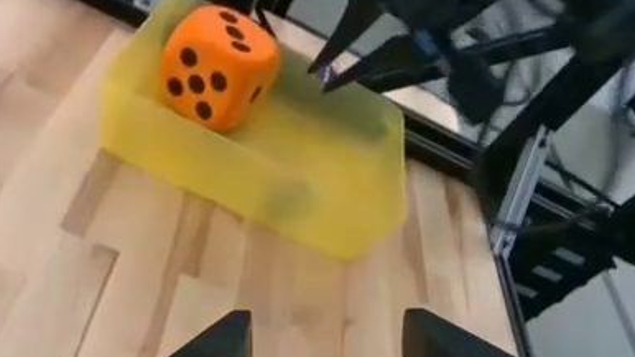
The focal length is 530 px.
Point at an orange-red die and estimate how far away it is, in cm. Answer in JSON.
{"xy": [219, 68], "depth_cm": 43.9}
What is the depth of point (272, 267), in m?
0.422
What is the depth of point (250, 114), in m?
0.515
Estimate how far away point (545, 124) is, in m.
0.590
